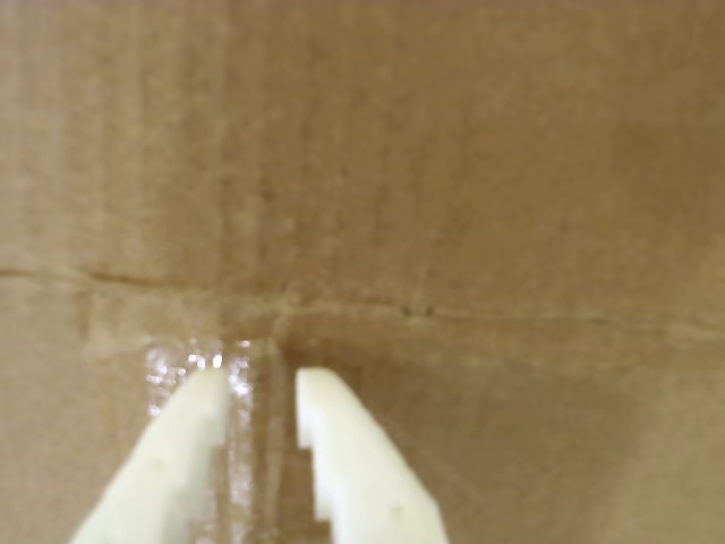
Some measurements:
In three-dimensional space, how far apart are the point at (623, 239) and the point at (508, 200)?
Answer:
1.4 cm.
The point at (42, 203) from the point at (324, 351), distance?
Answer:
3.4 cm.
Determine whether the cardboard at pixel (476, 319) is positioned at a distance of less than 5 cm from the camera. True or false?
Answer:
False.
